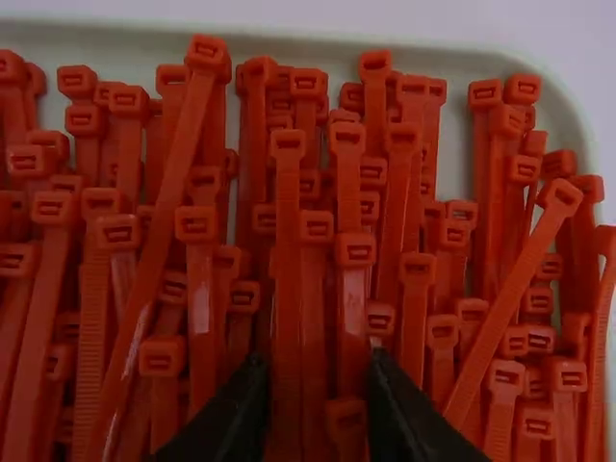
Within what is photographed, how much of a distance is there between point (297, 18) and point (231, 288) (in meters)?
0.09

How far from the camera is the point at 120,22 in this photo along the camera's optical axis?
0.348ft

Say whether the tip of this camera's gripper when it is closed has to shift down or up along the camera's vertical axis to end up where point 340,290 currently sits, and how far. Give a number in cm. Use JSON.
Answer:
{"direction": "up", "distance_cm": 2.1}

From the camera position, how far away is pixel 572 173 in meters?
0.11

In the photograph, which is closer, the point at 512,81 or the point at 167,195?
the point at 167,195

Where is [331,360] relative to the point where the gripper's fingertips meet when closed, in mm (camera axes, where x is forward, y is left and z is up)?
(-2, -3, 3)

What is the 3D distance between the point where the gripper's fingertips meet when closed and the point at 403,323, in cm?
2.5

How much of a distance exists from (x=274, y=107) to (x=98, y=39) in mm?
54

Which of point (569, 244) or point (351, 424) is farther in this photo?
point (569, 244)

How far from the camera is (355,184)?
9.7cm

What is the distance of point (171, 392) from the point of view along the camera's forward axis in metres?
0.09

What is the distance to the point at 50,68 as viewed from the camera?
10.9 centimetres

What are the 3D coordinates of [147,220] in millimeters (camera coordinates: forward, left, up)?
(93, 42, 3)

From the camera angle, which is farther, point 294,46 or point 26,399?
point 294,46

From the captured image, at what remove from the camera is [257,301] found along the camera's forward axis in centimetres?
9.2

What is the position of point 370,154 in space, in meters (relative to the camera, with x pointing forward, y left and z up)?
(0.104, -0.015, 0.022)

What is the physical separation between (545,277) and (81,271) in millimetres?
127

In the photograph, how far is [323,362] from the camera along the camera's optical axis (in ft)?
0.30

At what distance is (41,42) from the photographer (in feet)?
0.35

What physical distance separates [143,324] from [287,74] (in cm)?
7.8

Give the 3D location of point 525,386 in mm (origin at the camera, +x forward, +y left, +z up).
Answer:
(99, -55, -40)

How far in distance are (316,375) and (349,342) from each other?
0.037 ft

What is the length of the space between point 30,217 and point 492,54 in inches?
5.42

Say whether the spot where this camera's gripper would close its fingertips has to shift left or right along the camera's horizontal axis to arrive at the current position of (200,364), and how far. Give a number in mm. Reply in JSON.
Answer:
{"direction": "left", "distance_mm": 27}

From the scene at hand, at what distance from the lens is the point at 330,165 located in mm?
102
